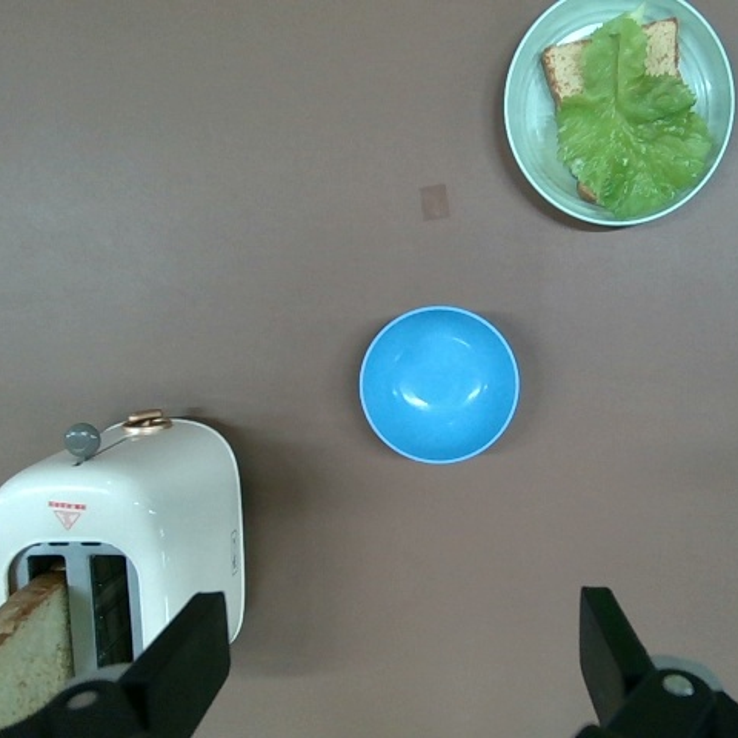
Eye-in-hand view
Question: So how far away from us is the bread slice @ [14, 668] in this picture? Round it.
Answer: 37 centimetres

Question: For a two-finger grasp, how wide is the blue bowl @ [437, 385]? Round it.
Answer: 14 centimetres

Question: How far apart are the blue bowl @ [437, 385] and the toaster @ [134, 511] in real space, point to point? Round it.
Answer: 26 centimetres

